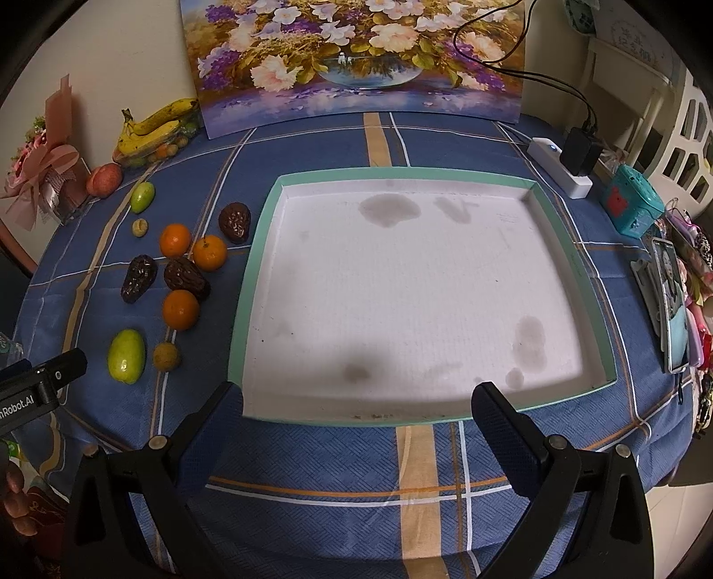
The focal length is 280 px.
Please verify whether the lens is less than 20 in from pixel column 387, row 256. Yes.
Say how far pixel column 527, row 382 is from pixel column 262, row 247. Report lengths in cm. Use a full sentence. In the real scene, pixel column 527, row 382 and pixel column 262, row 247 are separated by 23.4 cm, point to point.
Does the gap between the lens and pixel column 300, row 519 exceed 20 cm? No.
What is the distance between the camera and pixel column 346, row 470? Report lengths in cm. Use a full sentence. Seen from the camera, pixel column 346, row 470 lies at a depth of 15.3 cm.
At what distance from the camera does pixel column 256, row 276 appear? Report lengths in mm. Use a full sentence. The estimated depth of pixel column 256, row 276 from the camera is 197 mm.
